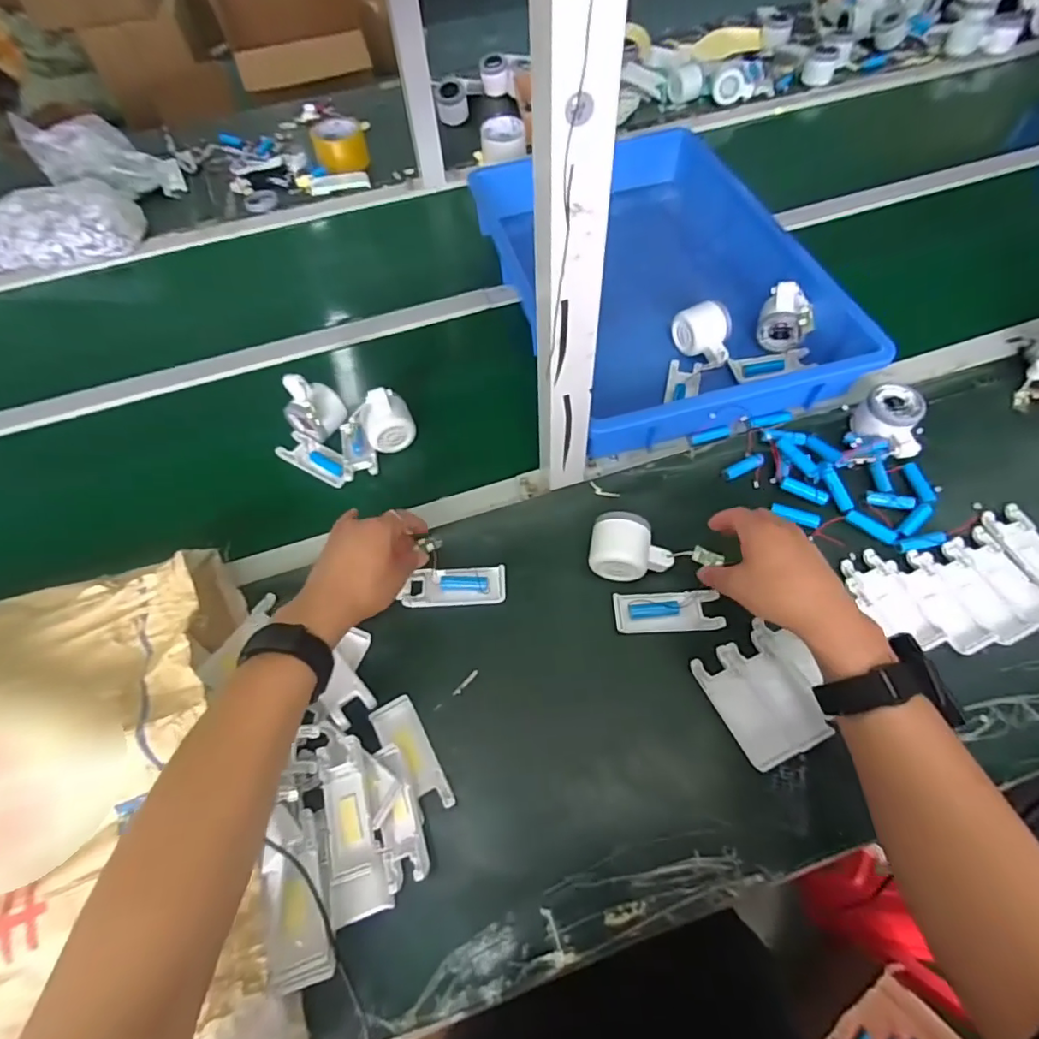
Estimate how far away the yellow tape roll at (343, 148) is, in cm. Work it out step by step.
Edges: (311, 145), (367, 145)
Real span ≈ 10.8 cm
Span in the image = 367 - 311 = 56 px
Focal length ≈ 540 px
Depth = focal length × real span / span in the image = 540 × 10.8 / 56 = 104.1 cm
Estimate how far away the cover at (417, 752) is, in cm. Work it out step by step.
Edges: (398, 696), (449, 808)
Real span ≈ 10.8 cm
Span in the image = √((449 - 398)² + (808 - 696)²) = 123 px
Depth = focal length × real span / span in the image = 540 × 10.8 / 123 = 47.4 cm
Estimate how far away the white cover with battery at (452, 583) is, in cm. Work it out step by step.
Edges: (400, 592), (506, 587)
Real span ≈ 10.8 cm
Span in the image = √((506 - 400)² + (592 - 587)²) = 106 px
Depth = focal length × real span / span in the image = 540 × 10.8 / 106 = 55.0 cm
